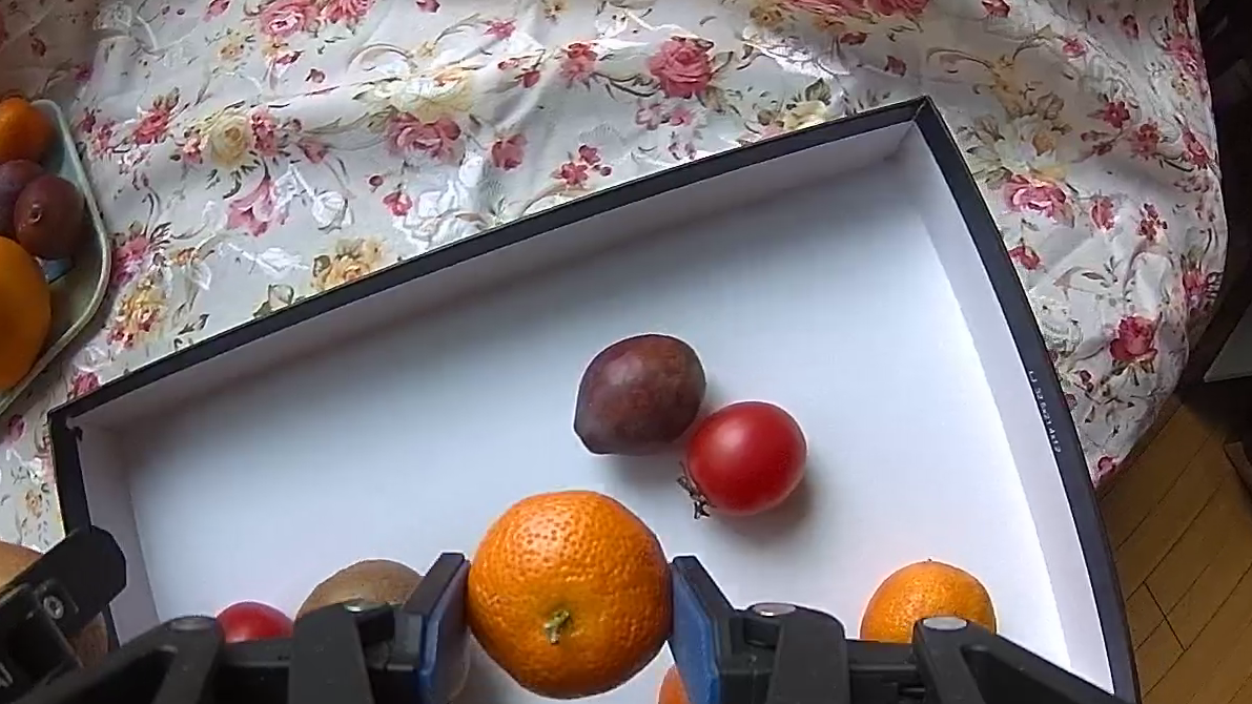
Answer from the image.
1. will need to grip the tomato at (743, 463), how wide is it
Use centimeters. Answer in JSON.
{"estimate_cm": 3.6}
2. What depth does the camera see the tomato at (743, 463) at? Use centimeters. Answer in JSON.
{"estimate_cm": 21.9}
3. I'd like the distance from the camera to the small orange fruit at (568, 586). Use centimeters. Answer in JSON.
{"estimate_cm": 11.6}
